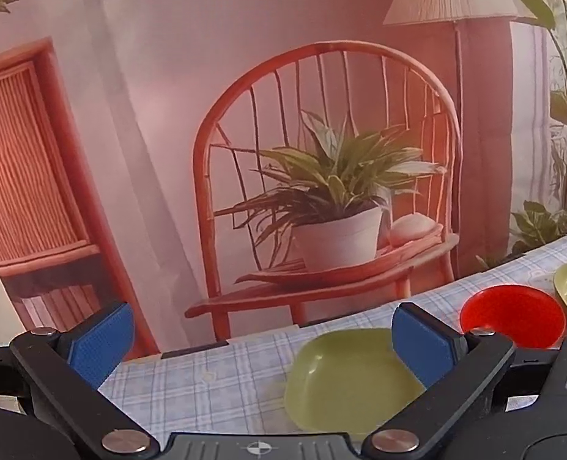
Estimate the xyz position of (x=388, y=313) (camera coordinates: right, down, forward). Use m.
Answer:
(0.134, 0.106, 0.567)

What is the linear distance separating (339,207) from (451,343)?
55.5cm

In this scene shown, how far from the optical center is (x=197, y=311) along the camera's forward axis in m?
0.692

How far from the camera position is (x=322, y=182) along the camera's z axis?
25.13 inches

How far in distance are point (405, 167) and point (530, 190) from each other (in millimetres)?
281

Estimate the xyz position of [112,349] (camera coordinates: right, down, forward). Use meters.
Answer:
(-0.054, 0.039, 0.137)

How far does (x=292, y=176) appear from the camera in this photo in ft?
2.051

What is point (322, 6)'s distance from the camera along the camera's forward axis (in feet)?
1.744

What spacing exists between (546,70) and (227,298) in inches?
25.45

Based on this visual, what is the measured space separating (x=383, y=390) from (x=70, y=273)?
17.85 inches

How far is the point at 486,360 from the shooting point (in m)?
0.087

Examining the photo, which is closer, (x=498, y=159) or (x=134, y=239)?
(x=134, y=239)

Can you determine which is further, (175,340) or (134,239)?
(175,340)

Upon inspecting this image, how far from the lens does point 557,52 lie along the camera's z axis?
632 millimetres

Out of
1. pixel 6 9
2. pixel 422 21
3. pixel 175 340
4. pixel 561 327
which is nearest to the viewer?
pixel 561 327

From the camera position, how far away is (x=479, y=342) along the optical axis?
0.333 feet

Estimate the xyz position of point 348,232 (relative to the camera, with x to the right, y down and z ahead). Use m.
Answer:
(0.098, 0.004, 0.680)

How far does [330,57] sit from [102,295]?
0.467m

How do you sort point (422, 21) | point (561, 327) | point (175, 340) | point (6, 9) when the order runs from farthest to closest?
point (175, 340), point (422, 21), point (6, 9), point (561, 327)

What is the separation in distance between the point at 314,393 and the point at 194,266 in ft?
0.950

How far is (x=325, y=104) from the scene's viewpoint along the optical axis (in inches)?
23.23

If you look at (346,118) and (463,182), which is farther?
(463,182)

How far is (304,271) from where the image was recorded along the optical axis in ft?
2.287
